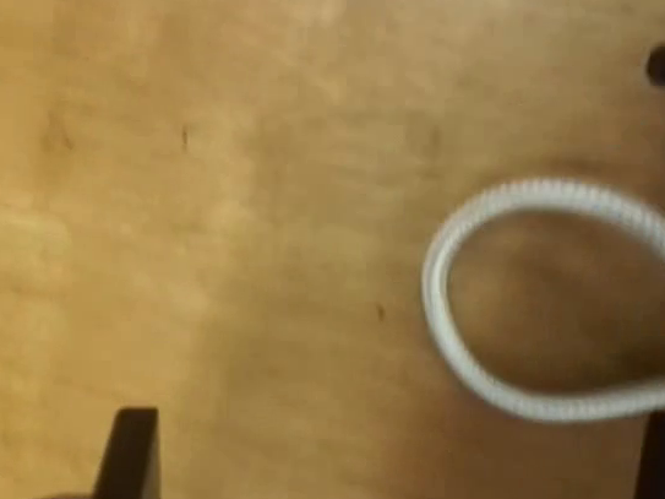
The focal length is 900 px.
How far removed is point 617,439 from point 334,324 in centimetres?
7.3

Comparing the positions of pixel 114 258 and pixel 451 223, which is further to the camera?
pixel 114 258

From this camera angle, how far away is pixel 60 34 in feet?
0.762

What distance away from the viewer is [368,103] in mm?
224

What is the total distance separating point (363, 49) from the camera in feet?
0.733

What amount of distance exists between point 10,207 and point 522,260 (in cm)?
13.4

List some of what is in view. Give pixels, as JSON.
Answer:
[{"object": "cord", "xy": [535, 195]}]

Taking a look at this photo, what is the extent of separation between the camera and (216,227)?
230 mm

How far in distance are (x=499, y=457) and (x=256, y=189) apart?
9.0cm

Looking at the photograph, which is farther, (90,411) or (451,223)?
(90,411)

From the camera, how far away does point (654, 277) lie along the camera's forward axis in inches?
8.61

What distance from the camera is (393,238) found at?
22.5 centimetres

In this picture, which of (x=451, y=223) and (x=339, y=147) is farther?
(x=339, y=147)

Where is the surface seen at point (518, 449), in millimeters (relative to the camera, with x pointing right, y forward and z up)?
(45, 224, -49)

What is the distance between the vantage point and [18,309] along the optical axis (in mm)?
238

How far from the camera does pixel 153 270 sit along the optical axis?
23.3 centimetres

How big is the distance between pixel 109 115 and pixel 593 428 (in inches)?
5.66

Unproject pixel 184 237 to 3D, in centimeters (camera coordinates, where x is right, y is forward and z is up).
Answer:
(-3.9, 23.1, 0.3)
